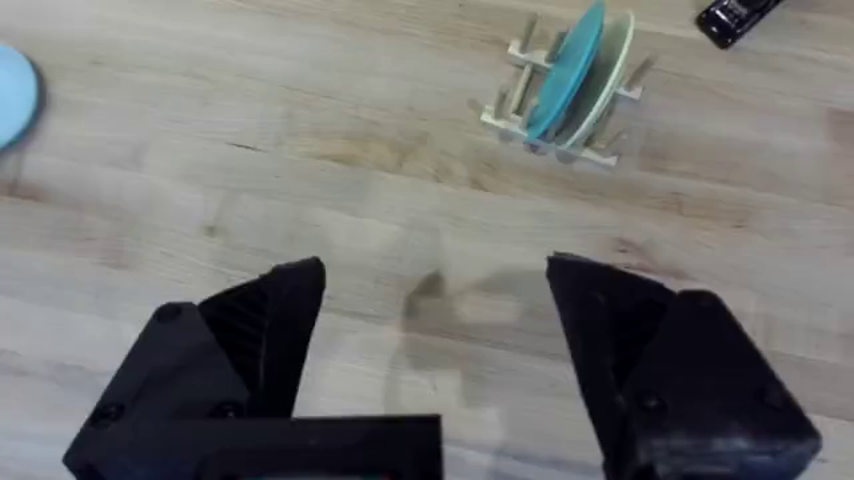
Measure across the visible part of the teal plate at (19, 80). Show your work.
Real span ≈ 8.2 cm
Edge pixels: (19, 54), (19, 135)
Span in the image = 135 - 54 = 81 px
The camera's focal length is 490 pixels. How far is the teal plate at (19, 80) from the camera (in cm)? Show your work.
Distance = focal length × real span / span in the image = 490 × 8.2 / 81 = 49.6 cm
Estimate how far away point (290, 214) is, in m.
0.451
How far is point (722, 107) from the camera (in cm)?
45.0
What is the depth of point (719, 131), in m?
0.447
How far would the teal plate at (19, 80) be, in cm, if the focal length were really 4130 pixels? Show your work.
Distance = focal length × real span / span in the image = 4130 × 8.2 / 81 = 418.1 cm
